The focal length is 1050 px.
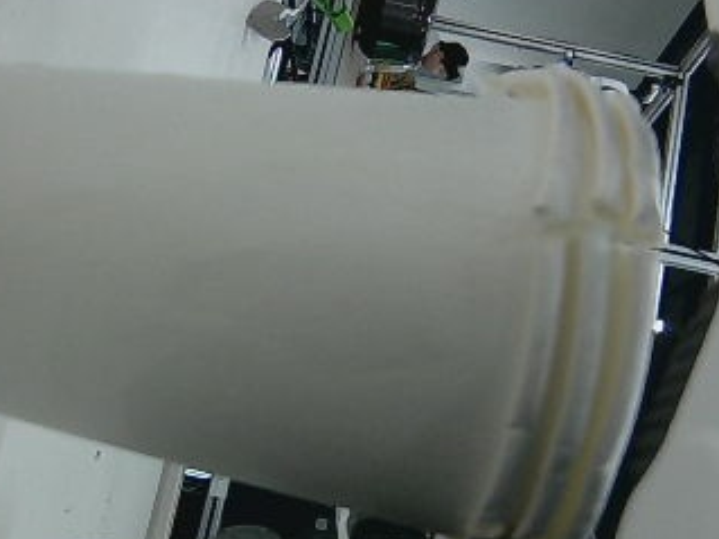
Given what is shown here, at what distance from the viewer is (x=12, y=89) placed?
15.7cm

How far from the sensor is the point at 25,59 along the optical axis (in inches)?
9.02

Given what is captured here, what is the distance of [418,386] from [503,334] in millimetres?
13

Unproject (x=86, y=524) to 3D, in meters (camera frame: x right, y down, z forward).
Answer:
(-0.103, 0.096, 0.389)

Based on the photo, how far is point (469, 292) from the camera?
13.4cm

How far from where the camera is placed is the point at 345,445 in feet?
0.464

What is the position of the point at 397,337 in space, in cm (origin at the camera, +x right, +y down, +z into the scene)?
(0.5, 0.9, 13.5)

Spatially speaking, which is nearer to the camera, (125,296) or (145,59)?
(125,296)

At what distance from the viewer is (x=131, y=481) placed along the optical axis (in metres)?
0.460

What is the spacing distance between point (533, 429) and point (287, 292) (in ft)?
0.118

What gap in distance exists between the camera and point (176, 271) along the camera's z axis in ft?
0.460

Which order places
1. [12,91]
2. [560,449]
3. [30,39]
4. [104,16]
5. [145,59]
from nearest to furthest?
[560,449] → [12,91] → [30,39] → [104,16] → [145,59]

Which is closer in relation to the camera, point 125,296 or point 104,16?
point 125,296

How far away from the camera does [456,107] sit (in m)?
0.153

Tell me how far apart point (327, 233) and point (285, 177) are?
1.1 centimetres

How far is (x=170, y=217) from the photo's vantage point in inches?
5.59

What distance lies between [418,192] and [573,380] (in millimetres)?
31

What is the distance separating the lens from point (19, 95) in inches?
6.10

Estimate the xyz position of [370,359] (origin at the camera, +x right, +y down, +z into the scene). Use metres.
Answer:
(0.001, 0.012, 0.136)

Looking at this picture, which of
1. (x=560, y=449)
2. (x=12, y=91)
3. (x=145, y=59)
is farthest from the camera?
(x=145, y=59)

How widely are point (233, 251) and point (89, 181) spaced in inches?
0.93

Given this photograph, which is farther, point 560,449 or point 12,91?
point 12,91
